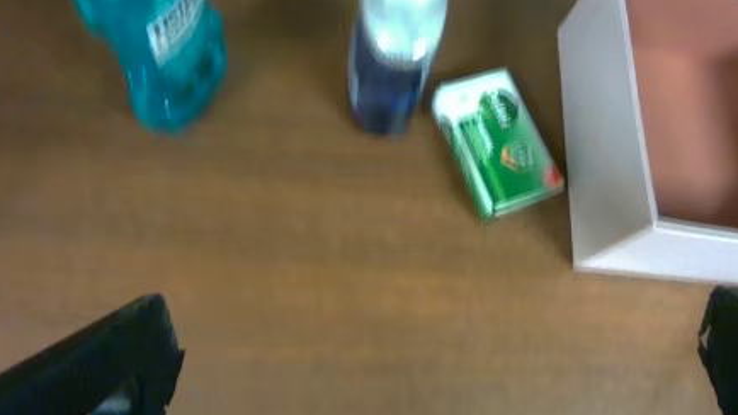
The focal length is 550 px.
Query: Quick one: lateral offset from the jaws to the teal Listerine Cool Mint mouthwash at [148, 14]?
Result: left 0.134 m
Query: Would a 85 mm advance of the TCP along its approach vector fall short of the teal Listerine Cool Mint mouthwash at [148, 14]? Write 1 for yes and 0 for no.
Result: 1
